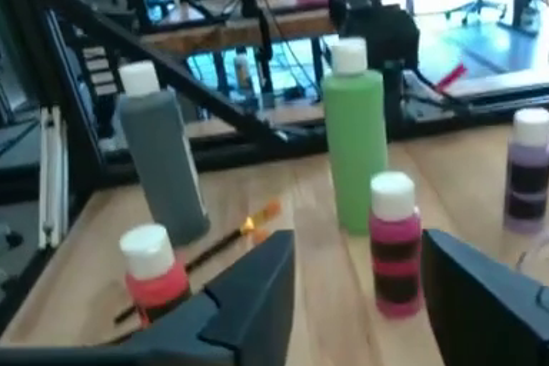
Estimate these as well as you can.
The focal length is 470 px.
In the direction the fingers point, how far is the green bottle at x=355, y=135 ahead of the jaws? Roughly is fine. Answer: 26 centimetres
Could you tell me the side and height adjustment to line the gripper up with the red bottle at x=150, y=270? Roughly is fine. Answer: 11 centimetres left / 9 centimetres down
Tell me how far the end effector's fingertips are from the pink bottle at x=395, y=242. Roughly is fine. Answer: 19 centimetres
Looking at the image, is the grey bottle at x=162, y=157 situated on the gripper's left or right? Answer: left
